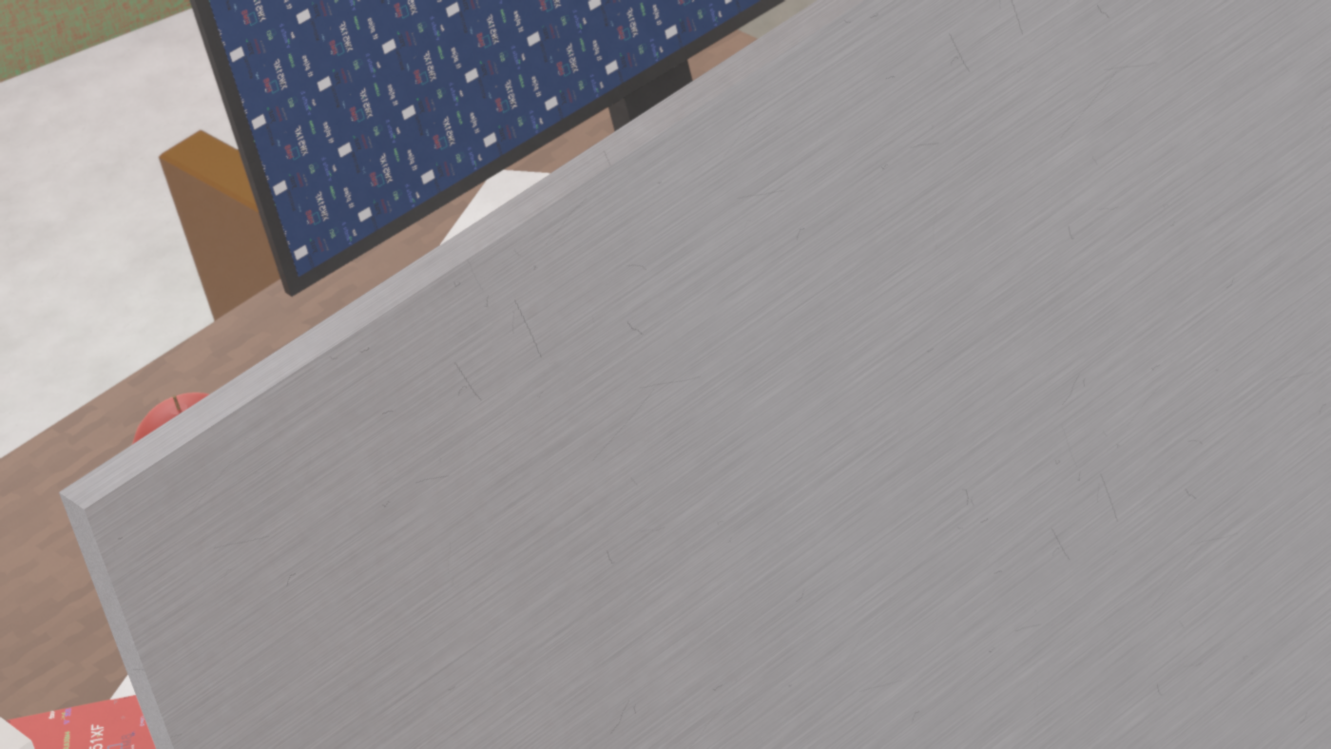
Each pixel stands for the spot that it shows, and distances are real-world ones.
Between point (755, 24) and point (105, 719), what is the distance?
96.01 inches

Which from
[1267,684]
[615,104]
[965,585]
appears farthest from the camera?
[615,104]

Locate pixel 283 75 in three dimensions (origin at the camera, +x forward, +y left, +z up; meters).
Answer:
(2.687, 0.239, 0.187)

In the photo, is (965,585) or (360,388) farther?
(965,585)

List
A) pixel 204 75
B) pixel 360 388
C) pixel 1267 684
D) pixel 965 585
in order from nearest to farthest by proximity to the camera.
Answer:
pixel 360 388 < pixel 965 585 < pixel 1267 684 < pixel 204 75

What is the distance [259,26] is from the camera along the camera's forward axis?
104.80 inches

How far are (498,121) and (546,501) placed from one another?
85.0cm

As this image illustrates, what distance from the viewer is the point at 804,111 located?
200.9 cm

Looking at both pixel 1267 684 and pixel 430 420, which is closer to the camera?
pixel 430 420

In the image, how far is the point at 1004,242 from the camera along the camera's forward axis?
2.130m

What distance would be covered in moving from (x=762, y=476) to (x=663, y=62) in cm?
83.9

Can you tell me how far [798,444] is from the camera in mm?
2085

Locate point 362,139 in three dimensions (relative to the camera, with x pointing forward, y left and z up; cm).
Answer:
(274.4, 19.4, 15.1)

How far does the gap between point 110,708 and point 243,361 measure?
1.232 ft

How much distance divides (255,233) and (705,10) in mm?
1468

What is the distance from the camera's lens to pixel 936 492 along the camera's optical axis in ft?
7.097

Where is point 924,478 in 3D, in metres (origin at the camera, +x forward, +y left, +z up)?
(2.153, -0.130, -0.052)

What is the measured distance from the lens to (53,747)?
8.535ft

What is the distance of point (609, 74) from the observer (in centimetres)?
284.9

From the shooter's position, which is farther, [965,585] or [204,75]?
[204,75]

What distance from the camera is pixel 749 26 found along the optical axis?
194.11 inches

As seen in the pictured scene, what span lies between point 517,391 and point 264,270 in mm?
2384

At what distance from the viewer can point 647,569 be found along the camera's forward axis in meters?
2.048
